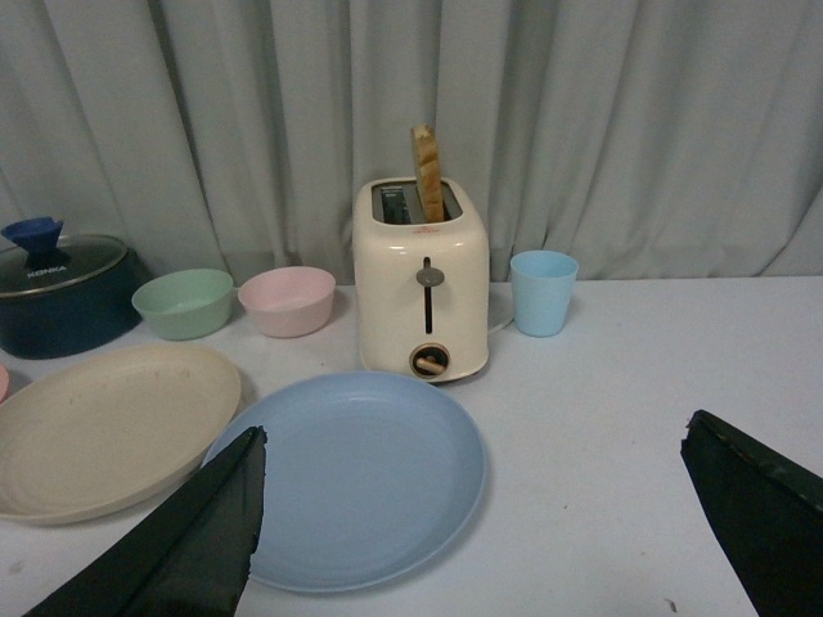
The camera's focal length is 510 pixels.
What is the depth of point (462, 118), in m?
0.567
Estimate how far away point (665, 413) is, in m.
0.484
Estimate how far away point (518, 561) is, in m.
0.353
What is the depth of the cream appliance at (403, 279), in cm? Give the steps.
Physical size: about 12.3 cm
Endpoints: (355, 279), (488, 279)
Size in pixels = 488 - 355 = 133 px
Depth = focal length * physical size / size in pixels = 510 * 12.3 / 133 = 47.2 cm
